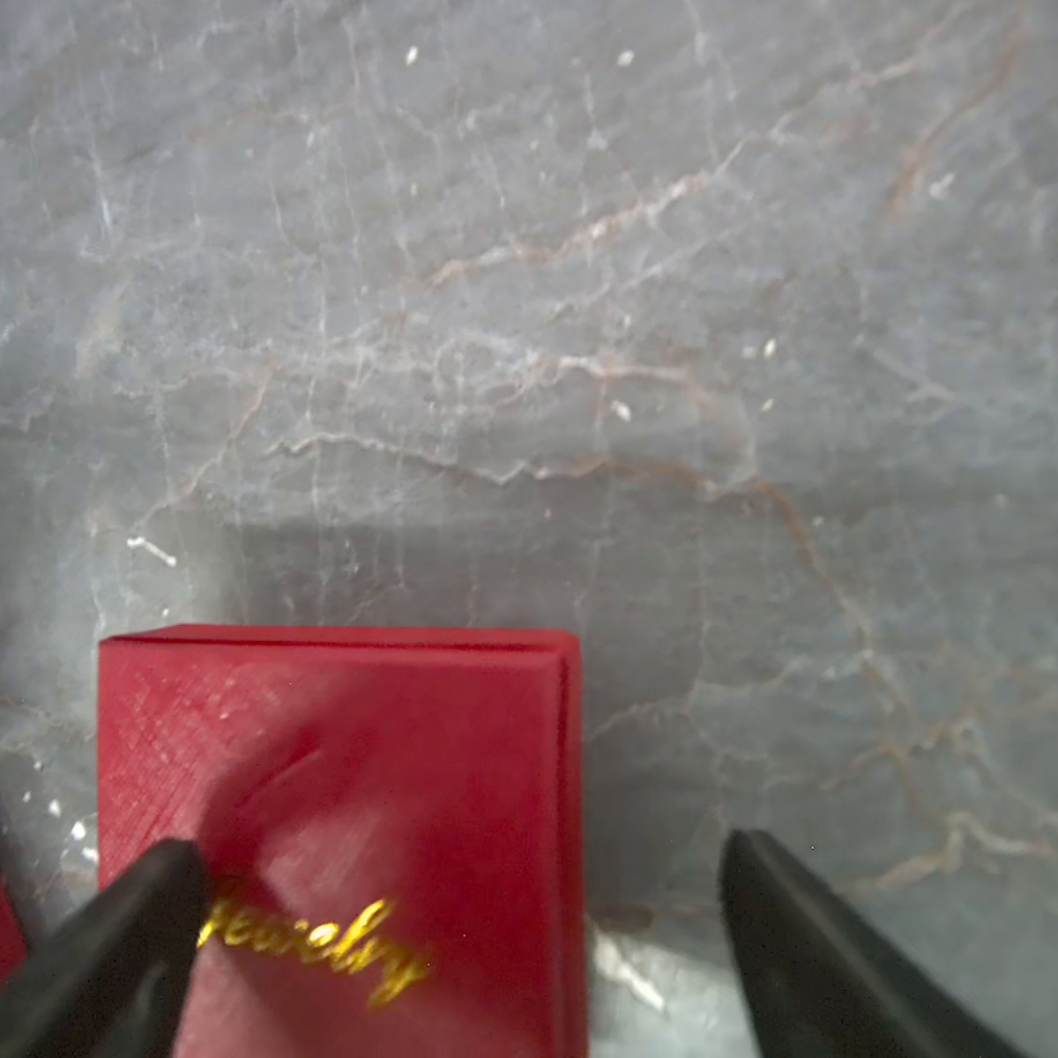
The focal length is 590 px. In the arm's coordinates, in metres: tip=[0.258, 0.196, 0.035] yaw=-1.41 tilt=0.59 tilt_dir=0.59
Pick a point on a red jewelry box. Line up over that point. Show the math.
Red jewelry box: at (366, 733)
Where the gripper would land: (466, 864)
Error right in the picture ≈ -0.013 m
Error up in the picture ≈ 0.020 m
Picture right, in the arm's axes = (cos(yaw), sin(yaw)) = (cos(-1.41), sin(-1.41)) = (0.160, -0.987)
Picture up, in the arm's axes = (-sin(yaw), cos(yaw)) = (0.987, 0.160)
Move = error right × picture right + error up × picture up = -0.013 × (0.160, -0.987) + 0.020 × (0.987, 0.160) = (0.018, 0.016) m
New position = tip + move = (0.258, 0.196) + (0.018, 0.016) = (0.276, 0.212) m
Length of the move = √(0.018² + 0.016²) = 0.024 m
Lined up already (within 0.02 m)? 0.024 ≥ 0.02, so no
